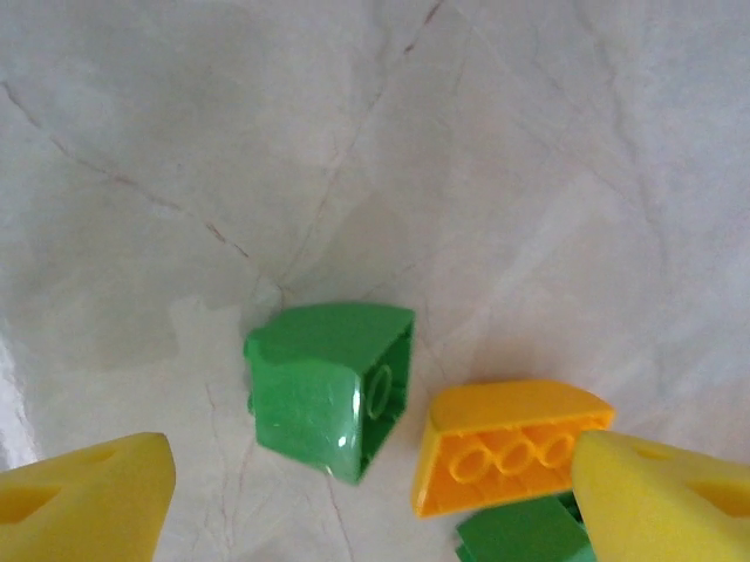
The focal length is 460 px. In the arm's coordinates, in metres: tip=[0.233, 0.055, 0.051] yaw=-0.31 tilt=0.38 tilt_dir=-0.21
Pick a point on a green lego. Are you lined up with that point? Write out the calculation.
Green lego: pixel (329, 363)
Going straight down, the gripper lands at: (361, 436)
Gap right in the image ≈ -0.004 m
Gap up in the image ≈ 0.016 m
Image right, in the arm's axes = (cos(yaw), sin(yaw)) = (cos(-0.31), sin(-0.31)) = (0.952, -0.305)
Image up, in the arm's axes = (-sin(yaw), cos(yaw)) = (0.305, 0.952)
Move = gap right * image right + gap up * image up = -0.004 * (0.952, -0.305) + 0.016 * (0.305, 0.952) = (0.001, 0.016) m
New position = tip + move = (0.233, 0.055) + (0.001, 0.016) = (0.234, 0.071) m
Length of the move = sqrt(0.001^2 + 0.016^2) = 0.016 m
Lined up (within 0.02 m)? 0.016 < 0.02, so yes
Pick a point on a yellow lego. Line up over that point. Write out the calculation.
Yellow lego: pixel (498, 439)
Going straight down, the gripper lands at: (361, 436)
Gap right in the image ≈ 0.046 m
Gap up in the image ≈ -0.027 m
Image right, in the arm's axes = (cos(yaw), sin(yaw)) = (cos(-0.31), sin(-0.31)) = (0.952, -0.305)
Image up, in the arm's axes = (-sin(yaw), cos(yaw)) = (0.305, 0.952)
Move = gap right * image right + gap up * image up = 0.046 * (0.952, -0.305) + (-0.027) * (0.305, 0.952) = (0.036, -0.040) m
New position = tip + move = (0.233, 0.055) + (0.036, -0.040) = (0.269, 0.015) m
Length of the move = sqrt(0.036^2 + (-0.040)^2) = 0.054 m
Already lined up (within 0.02 m)? 0.054 >= 0.02, so no
